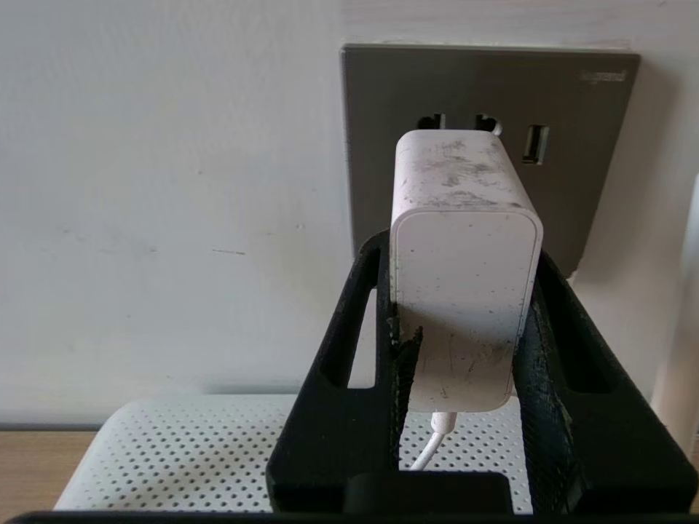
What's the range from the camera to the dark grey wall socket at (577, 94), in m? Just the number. 0.141
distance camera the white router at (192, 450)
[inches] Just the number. 7.7
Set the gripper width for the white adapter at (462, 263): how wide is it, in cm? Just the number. 3.0
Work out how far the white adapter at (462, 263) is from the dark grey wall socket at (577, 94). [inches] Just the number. 3.1
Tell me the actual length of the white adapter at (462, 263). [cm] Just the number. 7.1
